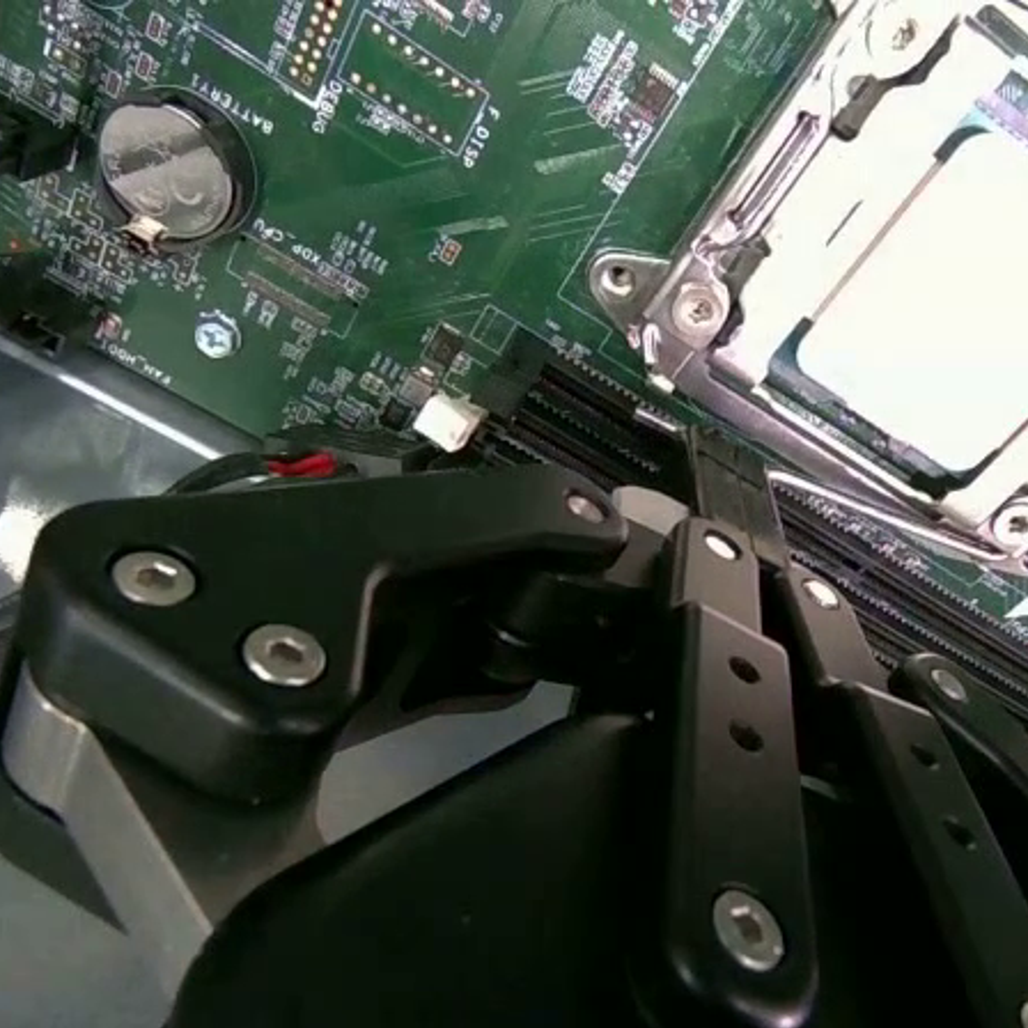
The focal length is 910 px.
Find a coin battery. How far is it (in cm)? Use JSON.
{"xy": [175, 168], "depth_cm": 13.6}
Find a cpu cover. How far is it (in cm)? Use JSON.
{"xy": [694, 299], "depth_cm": 14.2}
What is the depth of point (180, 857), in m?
0.066
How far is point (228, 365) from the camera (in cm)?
15.9
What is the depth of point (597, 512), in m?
0.117
